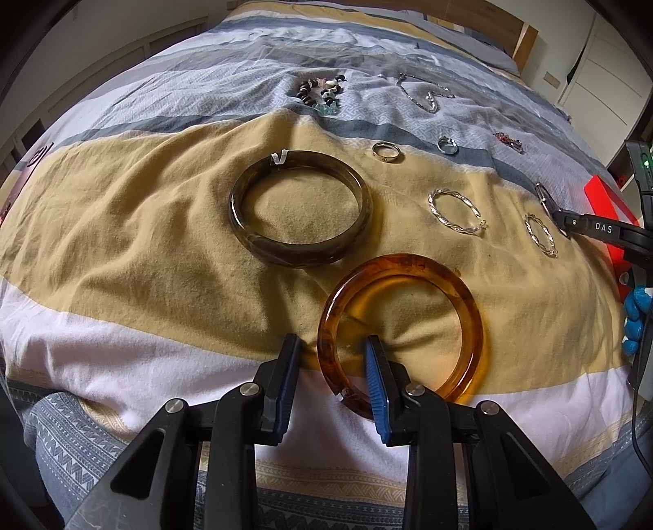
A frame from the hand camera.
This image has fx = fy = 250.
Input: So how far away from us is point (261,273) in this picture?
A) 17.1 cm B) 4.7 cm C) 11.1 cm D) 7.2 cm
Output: C)
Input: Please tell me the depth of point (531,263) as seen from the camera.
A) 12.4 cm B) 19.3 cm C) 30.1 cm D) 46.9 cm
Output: A)
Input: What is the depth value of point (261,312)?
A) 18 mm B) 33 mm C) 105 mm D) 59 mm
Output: C)
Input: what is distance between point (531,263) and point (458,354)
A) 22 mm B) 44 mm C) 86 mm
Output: C)
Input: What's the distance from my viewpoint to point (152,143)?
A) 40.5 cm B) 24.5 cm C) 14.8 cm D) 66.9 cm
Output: C)
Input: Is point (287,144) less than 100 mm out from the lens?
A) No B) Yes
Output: A)
